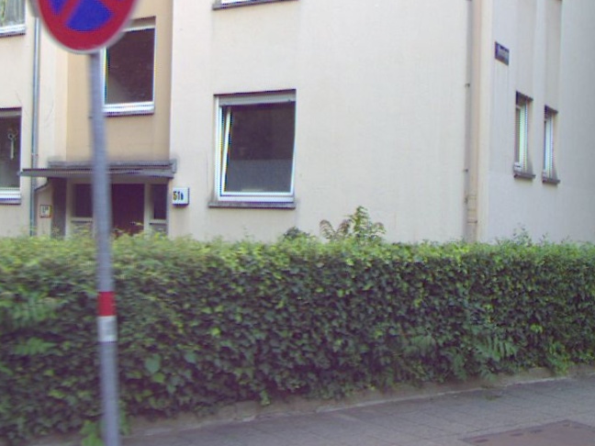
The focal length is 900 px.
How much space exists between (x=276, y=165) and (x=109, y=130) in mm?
2984

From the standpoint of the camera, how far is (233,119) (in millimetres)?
14321

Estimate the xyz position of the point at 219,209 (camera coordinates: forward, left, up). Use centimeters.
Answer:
(1299, 114, 18)

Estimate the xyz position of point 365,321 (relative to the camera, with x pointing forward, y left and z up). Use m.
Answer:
(7.22, -0.51, -0.74)

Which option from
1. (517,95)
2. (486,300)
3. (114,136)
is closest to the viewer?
(486,300)

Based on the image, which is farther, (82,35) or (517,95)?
(517,95)

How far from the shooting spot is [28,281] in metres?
5.25

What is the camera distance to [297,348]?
22.1ft

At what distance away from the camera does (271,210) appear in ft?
41.3

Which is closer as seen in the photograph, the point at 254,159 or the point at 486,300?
the point at 486,300

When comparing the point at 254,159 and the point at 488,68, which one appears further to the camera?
the point at 254,159

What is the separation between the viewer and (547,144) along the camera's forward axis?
48.2 feet

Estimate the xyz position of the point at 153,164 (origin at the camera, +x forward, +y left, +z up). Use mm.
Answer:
(13097, 2115, 816)

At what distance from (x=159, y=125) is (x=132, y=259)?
27.5 ft

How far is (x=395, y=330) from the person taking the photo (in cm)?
745

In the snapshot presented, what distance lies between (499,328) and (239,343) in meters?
2.91

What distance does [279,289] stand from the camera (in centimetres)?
651

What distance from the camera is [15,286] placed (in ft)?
17.1

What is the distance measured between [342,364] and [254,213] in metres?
5.73

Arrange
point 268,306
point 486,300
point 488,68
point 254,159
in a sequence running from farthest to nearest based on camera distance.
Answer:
1. point 254,159
2. point 488,68
3. point 486,300
4. point 268,306

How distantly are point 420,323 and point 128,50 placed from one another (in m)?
10.5

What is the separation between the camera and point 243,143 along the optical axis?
14902 millimetres

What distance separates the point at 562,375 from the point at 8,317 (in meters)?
5.19
